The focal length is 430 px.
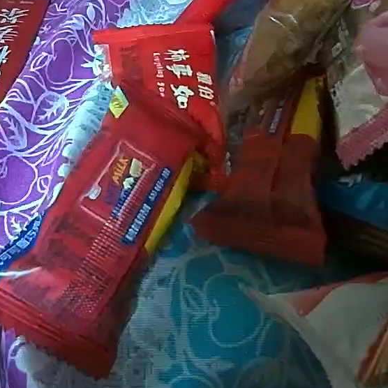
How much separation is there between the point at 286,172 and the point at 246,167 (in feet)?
0.038

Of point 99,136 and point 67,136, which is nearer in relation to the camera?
point 99,136

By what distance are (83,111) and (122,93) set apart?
0.028 meters

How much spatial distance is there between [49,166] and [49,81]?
44 millimetres

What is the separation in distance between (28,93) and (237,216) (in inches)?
3.69

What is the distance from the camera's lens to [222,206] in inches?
4.48

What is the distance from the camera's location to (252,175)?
116mm

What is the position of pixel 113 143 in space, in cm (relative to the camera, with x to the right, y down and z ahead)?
(-2.1, -1.3, 11.2)

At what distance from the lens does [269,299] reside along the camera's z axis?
10.2cm

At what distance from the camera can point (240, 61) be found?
0.130 meters

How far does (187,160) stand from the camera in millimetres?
119

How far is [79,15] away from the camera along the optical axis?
0.596ft

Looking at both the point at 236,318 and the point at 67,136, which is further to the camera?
the point at 67,136

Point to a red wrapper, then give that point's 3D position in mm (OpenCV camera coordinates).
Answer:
(99, 224), at (-22, 7, 100)

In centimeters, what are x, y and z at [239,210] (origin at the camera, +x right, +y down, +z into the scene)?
(1.2, 0.4, 11.1)

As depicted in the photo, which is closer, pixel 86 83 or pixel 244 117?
pixel 244 117

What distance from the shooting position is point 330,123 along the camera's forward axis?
0.120 m

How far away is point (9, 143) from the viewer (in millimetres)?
137
